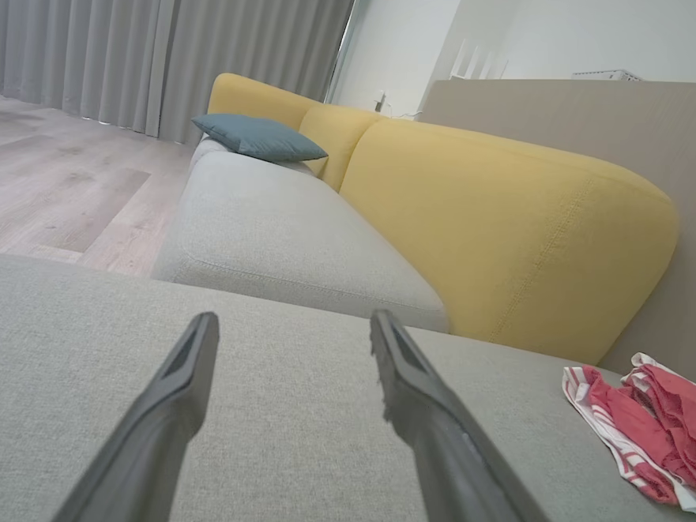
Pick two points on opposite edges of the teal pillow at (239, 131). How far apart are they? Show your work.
Real span ~ 65.0 cm
Edge pixels: (192, 119), (326, 155)
Apparent span = sqrt((326 - 192)**2 + (155 - 119)**2) = 139 px
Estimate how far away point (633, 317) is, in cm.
75.2
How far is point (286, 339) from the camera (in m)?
0.396
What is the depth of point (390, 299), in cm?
70.4
